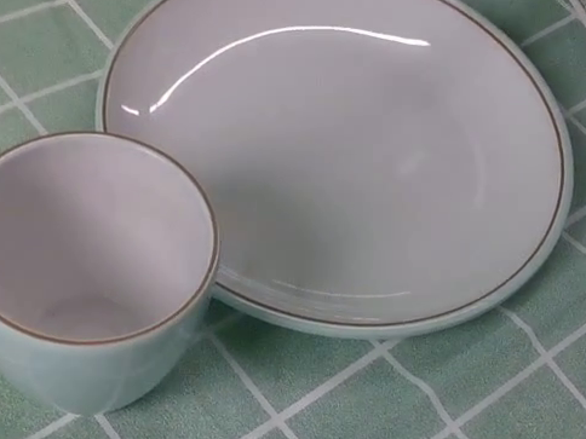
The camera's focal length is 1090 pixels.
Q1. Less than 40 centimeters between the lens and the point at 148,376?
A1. yes

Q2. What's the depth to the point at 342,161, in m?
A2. 0.423 meters

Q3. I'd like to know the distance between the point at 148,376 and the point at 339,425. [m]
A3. 0.078 meters

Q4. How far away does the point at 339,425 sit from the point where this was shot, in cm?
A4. 36.3 centimeters

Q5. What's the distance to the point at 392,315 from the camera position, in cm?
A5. 37.5 centimeters

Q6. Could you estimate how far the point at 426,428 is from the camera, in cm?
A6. 36.7 centimeters

